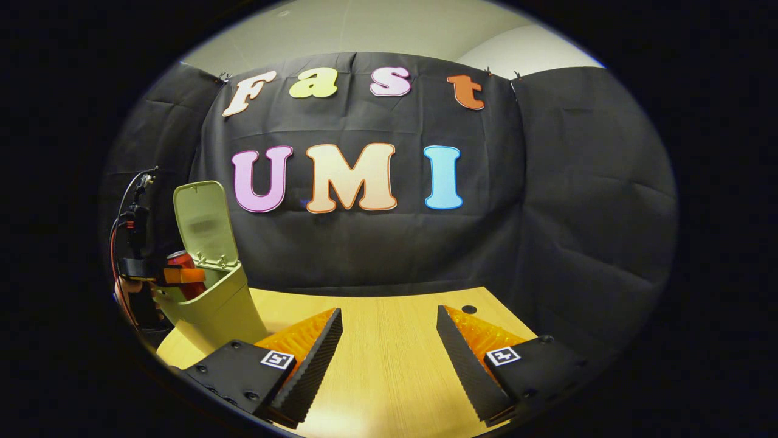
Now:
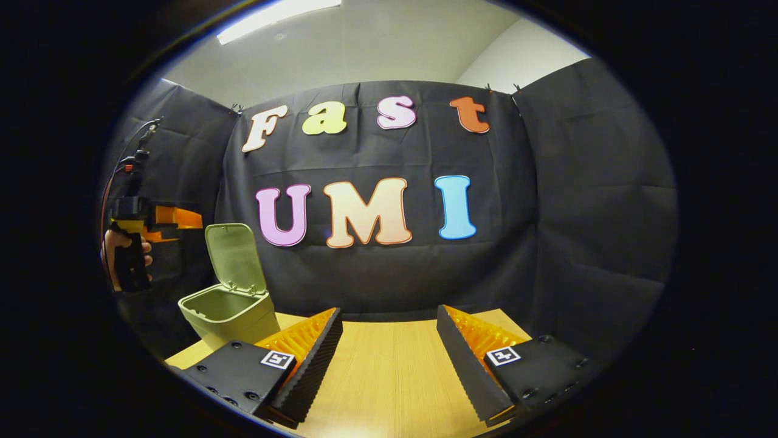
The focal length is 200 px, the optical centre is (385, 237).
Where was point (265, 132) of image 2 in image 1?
[249, 97]
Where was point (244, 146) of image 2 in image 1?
[225, 111]
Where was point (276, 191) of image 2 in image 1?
[254, 153]
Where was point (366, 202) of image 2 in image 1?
[351, 165]
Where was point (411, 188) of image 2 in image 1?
[399, 155]
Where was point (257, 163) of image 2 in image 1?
[237, 126]
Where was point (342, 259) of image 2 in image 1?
[322, 226]
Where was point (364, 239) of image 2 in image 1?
[347, 204]
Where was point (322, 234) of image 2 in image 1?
[301, 199]
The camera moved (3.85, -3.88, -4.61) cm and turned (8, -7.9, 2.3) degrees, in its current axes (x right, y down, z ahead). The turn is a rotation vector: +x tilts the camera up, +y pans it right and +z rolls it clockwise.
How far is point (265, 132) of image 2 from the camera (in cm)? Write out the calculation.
Match in image 1: (249, 97)
Lens distortion: too large to triangulate
Estimated depth ≈ 82.7 cm
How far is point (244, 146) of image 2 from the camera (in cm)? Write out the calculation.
Match in image 1: (225, 111)
Lens distortion: too large to triangulate
Estimated depth ≈ 81.4 cm
